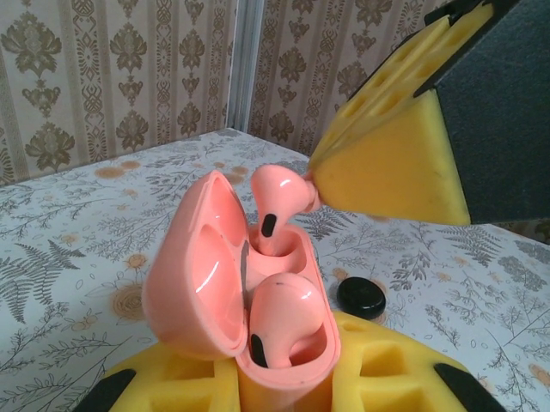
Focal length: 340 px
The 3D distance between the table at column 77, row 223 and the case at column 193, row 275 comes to 39 cm.
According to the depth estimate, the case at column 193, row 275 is 6 cm from the camera.
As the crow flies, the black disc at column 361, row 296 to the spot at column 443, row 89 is 28 cm.
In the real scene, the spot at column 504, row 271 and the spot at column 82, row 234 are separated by 53 cm, point to point.
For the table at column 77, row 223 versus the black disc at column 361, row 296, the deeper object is the table.
